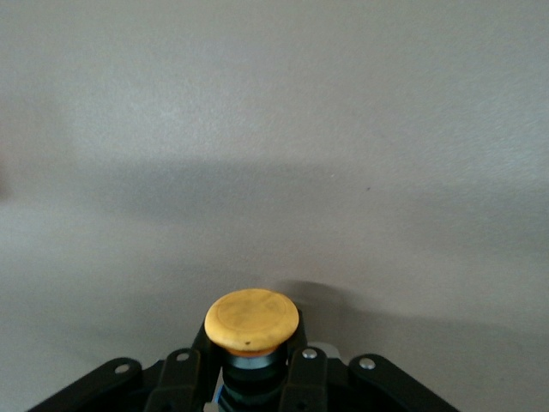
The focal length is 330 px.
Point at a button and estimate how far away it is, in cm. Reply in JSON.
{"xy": [253, 320], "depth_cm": 13.8}
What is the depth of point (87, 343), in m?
0.221
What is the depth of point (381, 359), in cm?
11.0
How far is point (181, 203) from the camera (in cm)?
19.0
